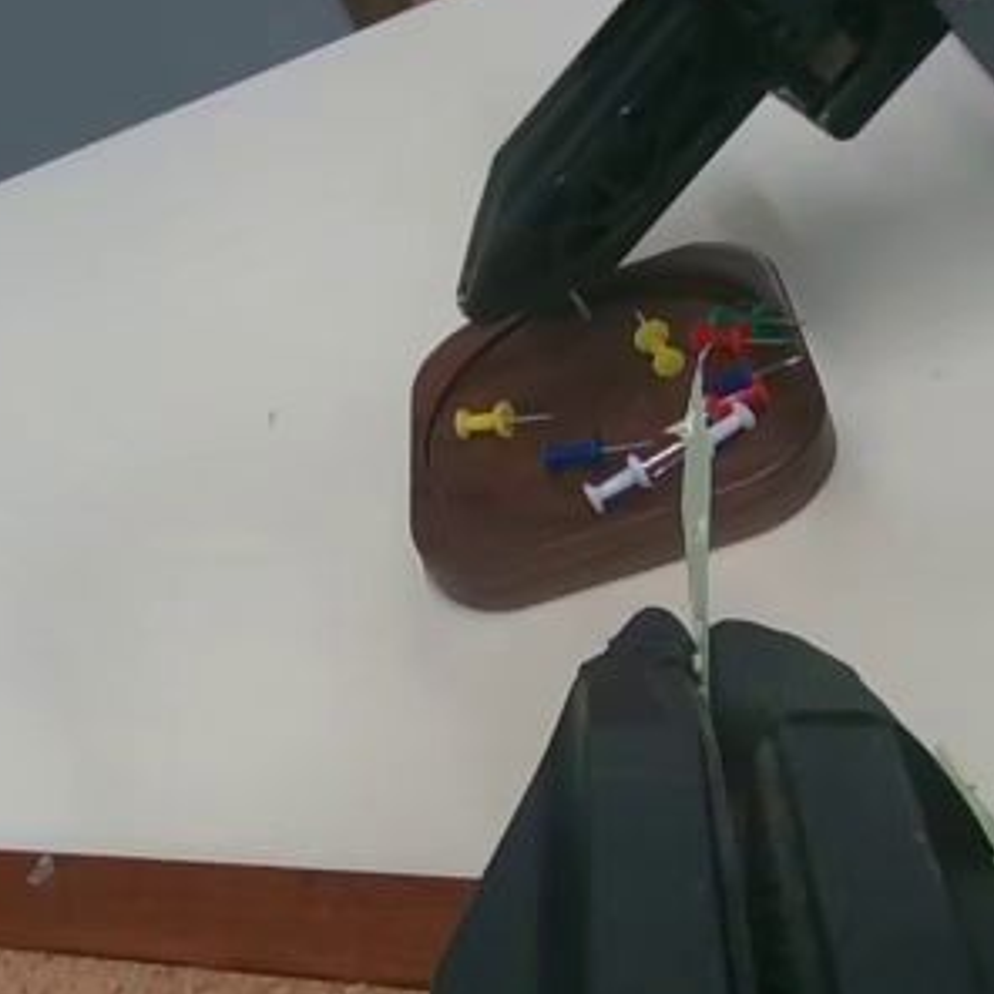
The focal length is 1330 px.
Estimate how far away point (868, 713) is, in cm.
7.8
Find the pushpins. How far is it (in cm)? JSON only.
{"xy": [666, 350], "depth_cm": 28.1}
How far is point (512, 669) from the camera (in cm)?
25.4
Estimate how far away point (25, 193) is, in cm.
54.5
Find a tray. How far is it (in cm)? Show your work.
Position in the image: (495, 498)
Opposite edges: (411, 493), (809, 360)
Size in pixels = √((809 - 411)² + (493 - 360)²) = 420 px
True size ≈ 8.8 cm
Depth = focal length · true size / size in pixels = 1330 · 8.8 / 420 = 27.9 cm
